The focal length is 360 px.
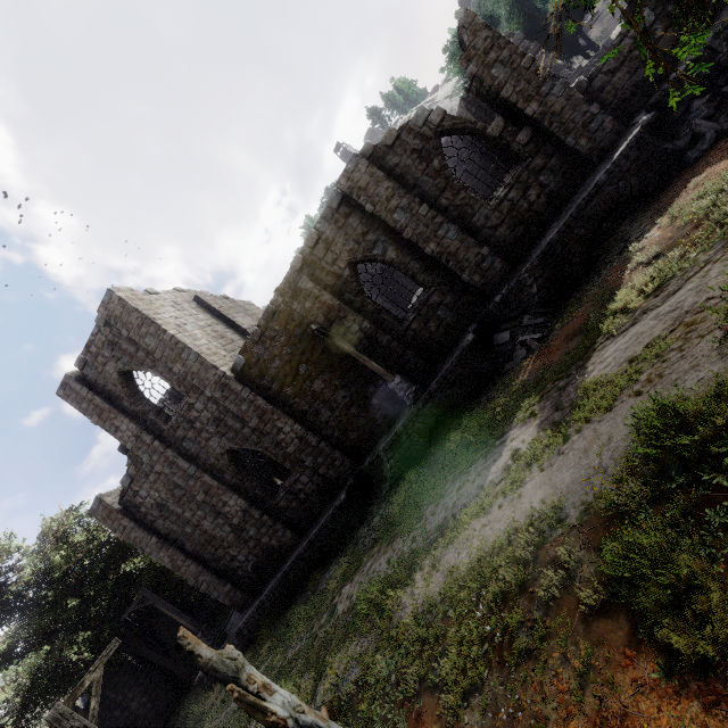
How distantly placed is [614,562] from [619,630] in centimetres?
72

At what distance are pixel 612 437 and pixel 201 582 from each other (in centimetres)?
1989

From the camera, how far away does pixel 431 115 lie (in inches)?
492

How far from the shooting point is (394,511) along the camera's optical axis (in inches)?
461

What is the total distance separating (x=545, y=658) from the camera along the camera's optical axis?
471 centimetres

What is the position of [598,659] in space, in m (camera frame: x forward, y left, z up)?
(4.20, -2.71, -3.41)

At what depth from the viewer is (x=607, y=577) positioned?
15.0 feet

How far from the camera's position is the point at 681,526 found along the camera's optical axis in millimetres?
4332

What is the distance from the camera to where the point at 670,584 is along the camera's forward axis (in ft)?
13.0

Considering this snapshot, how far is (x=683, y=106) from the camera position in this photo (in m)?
10.9

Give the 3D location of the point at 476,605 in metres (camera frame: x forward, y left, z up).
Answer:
(6.36, -1.96, -4.22)

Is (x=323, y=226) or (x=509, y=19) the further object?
(x=509, y=19)

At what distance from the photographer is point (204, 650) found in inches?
243

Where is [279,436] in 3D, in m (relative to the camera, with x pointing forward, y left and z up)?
(15.75, 3.67, -3.13)

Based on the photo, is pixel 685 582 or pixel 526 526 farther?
pixel 526 526

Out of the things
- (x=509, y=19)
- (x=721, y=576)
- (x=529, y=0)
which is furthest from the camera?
(x=509, y=19)

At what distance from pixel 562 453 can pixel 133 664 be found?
30.1 metres

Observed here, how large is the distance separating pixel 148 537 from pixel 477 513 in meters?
17.3

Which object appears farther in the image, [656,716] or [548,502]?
[548,502]

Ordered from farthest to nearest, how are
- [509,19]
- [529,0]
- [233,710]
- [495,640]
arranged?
[509,19] > [529,0] > [233,710] > [495,640]

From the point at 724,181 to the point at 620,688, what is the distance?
992 cm

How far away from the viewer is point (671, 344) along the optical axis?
624cm

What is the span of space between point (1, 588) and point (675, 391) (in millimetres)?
29551
